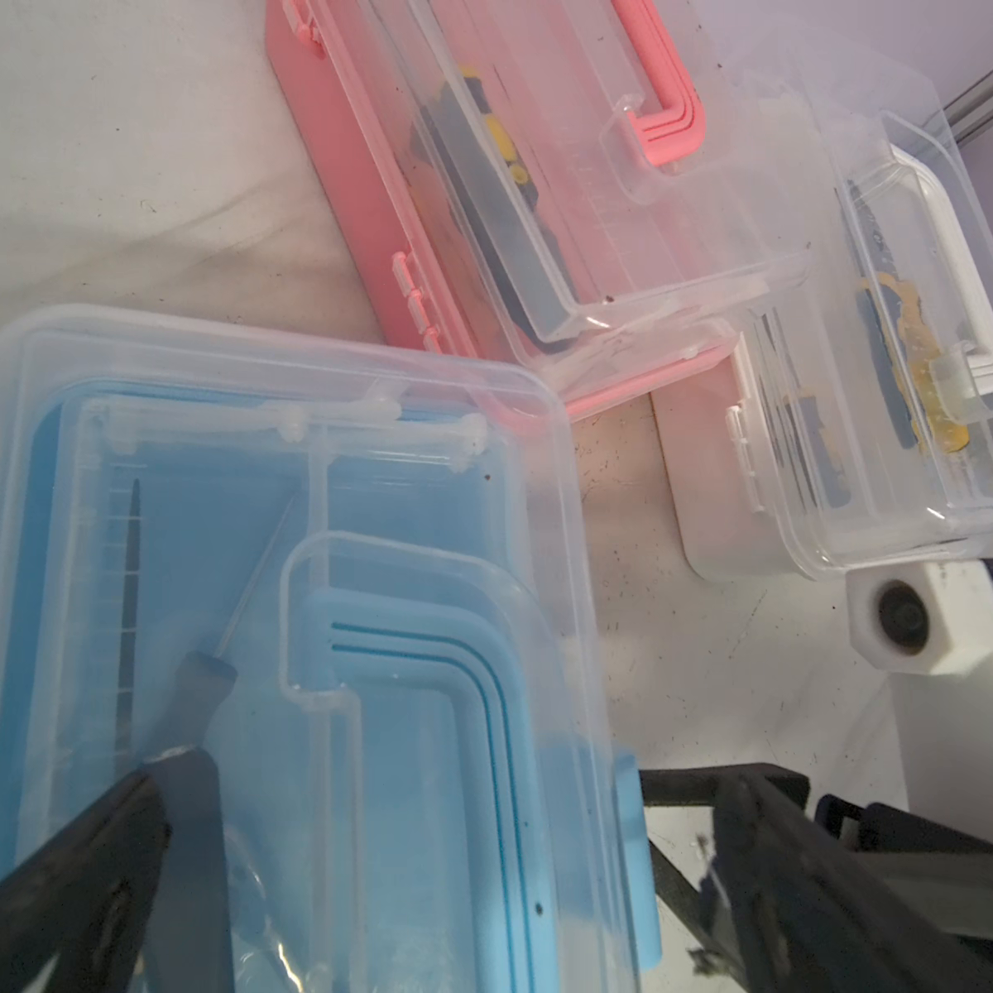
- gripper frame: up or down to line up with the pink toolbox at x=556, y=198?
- The gripper should go up.
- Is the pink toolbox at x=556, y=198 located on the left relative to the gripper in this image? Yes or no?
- No
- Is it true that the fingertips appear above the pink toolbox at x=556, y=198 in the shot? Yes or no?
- No.
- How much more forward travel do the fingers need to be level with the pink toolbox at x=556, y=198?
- The pink toolbox at x=556, y=198: 171 millimetres.
